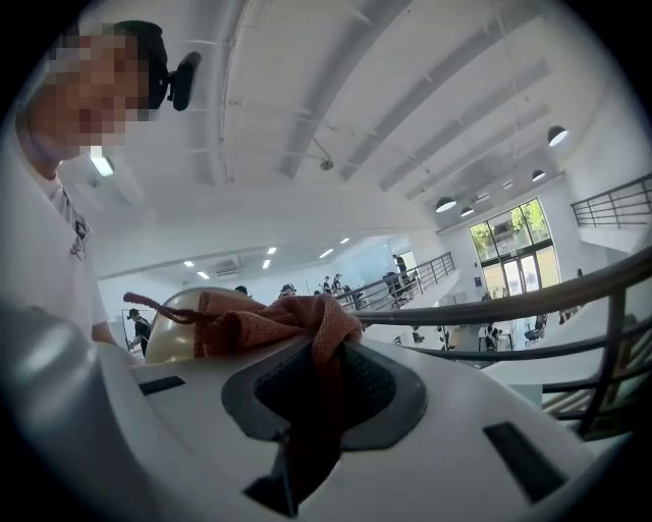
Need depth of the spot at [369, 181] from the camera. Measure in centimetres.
Approximately 410.2 cm

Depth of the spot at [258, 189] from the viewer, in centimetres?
Approximately 263.4 cm

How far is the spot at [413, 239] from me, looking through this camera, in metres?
Approximately 4.891 m

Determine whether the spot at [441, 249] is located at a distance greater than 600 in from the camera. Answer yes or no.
No

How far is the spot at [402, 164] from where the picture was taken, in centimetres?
Approximately 364.1 cm

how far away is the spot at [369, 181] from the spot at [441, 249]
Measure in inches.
Approximately 188.4 in

